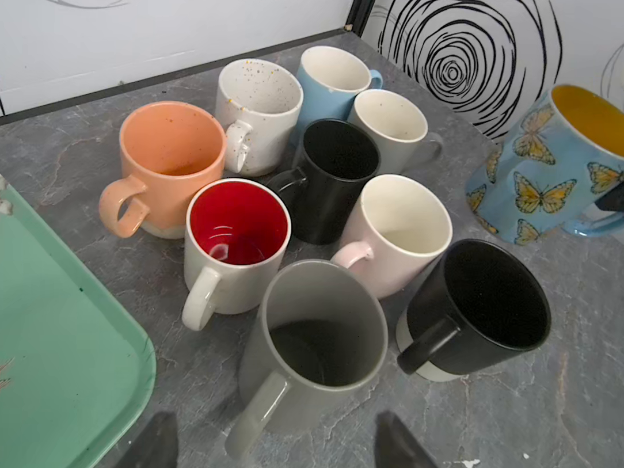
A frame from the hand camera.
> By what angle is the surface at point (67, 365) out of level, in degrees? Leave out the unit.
1
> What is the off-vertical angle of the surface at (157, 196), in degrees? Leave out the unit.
1
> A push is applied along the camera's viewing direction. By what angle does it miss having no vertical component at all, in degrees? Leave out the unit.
50
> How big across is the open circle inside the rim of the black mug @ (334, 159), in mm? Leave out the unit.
74
